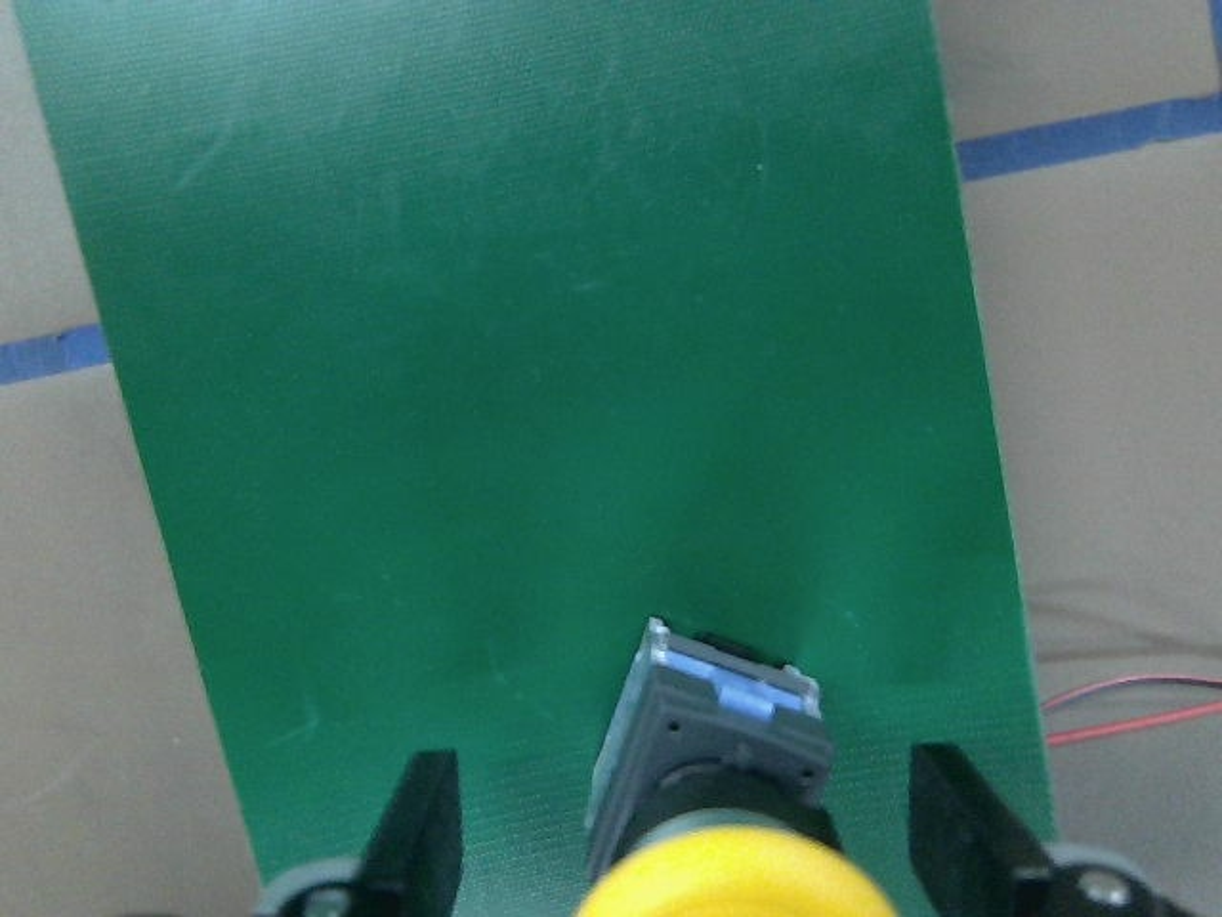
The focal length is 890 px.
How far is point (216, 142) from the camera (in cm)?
14.9
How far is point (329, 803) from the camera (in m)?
0.165
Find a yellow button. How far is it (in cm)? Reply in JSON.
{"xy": [736, 870], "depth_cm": 11.4}
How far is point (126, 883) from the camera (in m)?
0.248
